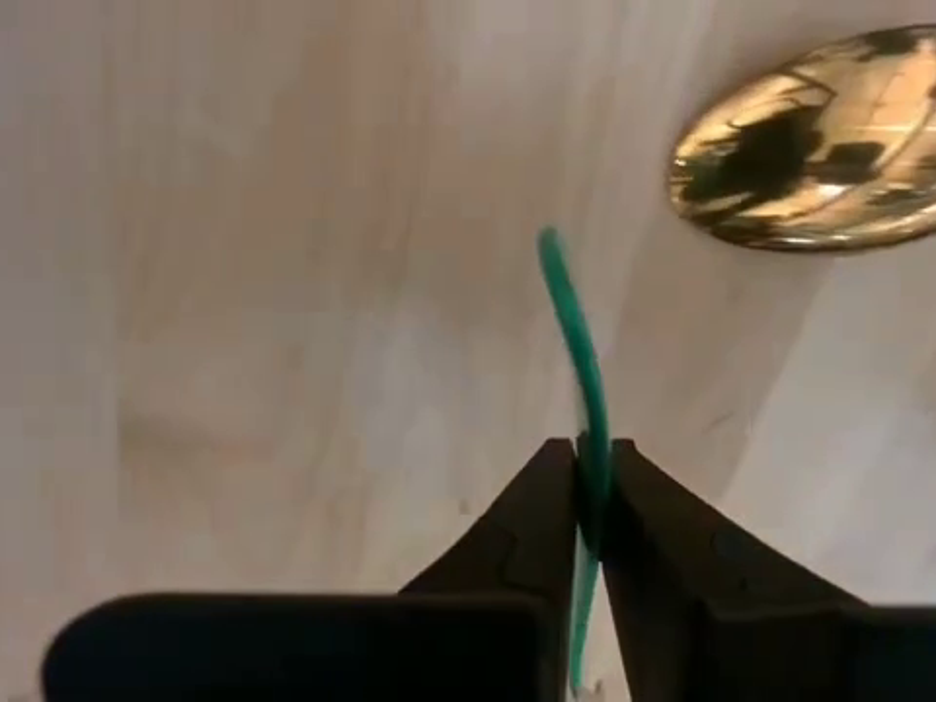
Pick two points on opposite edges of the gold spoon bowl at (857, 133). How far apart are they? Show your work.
Real span ≈ 4.3 cm
Opposite edges: (829, 43), (884, 246)
Apparent span = √((884 - 829)² + (246 - 43)²) = 210 px
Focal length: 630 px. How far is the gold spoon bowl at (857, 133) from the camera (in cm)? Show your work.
Depth = focal length · real span / apparent span = 630 · 4.3 / 210 = 12.9 cm
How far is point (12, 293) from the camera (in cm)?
10.3
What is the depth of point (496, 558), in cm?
6.4
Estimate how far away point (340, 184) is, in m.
0.109
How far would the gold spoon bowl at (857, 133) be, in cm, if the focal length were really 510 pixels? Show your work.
Depth = focal length · real span / apparent span = 510 · 4.3 / 210 = 10.4 cm
